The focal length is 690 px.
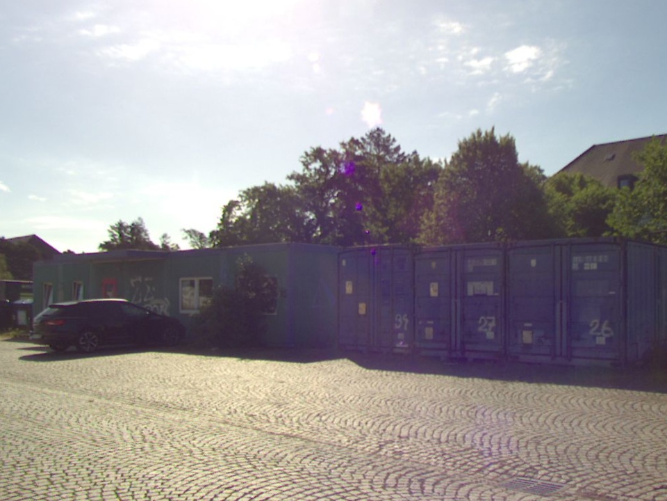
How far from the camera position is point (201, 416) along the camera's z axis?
1001cm

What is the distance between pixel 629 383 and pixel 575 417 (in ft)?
13.1

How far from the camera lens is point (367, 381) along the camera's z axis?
1327 cm

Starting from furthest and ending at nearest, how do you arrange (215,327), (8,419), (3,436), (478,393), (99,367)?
(215,327)
(99,367)
(478,393)
(8,419)
(3,436)

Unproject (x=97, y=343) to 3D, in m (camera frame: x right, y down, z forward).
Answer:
(-6.53, 2.52, 19.71)

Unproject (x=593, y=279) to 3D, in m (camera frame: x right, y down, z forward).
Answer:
(5.10, 0.55, 13.26)

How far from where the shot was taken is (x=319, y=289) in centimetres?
2078

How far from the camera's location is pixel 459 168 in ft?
150

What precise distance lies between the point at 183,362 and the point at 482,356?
800 centimetres

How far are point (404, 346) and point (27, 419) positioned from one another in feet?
29.3

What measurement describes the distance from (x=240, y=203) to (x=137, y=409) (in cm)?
4221

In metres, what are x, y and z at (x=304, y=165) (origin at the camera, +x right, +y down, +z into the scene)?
(-2.08, -6.08, 52.50)

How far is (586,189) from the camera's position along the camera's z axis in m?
62.6

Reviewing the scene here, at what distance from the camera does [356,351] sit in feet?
57.5

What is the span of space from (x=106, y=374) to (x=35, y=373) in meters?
1.97

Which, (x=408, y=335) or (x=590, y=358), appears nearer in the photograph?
(x=590, y=358)

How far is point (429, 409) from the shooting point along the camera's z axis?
9933 mm

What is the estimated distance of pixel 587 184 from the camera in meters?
62.6

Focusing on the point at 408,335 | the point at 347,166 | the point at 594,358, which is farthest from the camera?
the point at 347,166

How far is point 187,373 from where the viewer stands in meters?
15.5

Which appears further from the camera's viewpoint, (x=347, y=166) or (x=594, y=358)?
(x=347, y=166)

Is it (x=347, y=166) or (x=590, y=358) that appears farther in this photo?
(x=347, y=166)

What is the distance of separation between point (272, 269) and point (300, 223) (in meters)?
32.9
